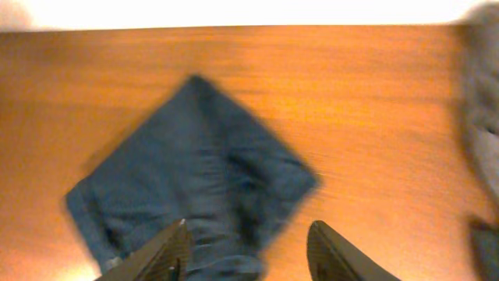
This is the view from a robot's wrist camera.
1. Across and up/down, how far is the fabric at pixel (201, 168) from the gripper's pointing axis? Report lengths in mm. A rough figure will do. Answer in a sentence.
Go 66mm to the left and 116mm down.
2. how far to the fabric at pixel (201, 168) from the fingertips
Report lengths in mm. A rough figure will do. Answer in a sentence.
That's about 272mm.
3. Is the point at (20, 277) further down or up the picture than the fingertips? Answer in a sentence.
The point at (20, 277) is further down in the picture.
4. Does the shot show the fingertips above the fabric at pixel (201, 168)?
No.
